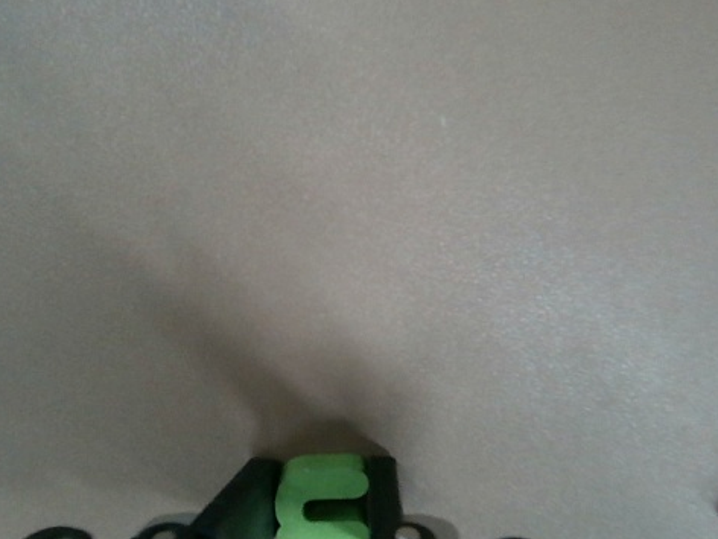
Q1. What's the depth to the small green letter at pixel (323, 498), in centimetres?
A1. roughly 14.7 cm

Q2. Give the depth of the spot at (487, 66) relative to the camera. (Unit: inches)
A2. roughly 5.5 in

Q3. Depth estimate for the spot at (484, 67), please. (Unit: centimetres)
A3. roughly 13.9 cm

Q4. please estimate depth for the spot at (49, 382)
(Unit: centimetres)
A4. roughly 14.2 cm

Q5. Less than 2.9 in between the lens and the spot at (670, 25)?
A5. no

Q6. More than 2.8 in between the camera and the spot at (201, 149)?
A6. yes

